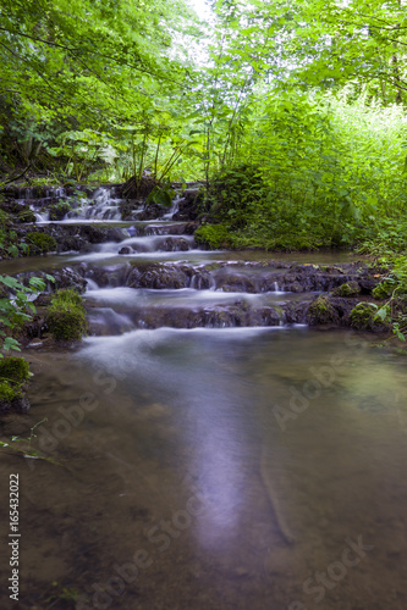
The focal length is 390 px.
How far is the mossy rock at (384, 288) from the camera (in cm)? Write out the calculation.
Edges: (372, 289), (394, 289)
Actual span ≈ 27.5 cm
Span in the image = 394 - 372 = 22 px
Distance = focal length × actual span / span in the image = 390 × 27.5 / 22 = 487.5 cm
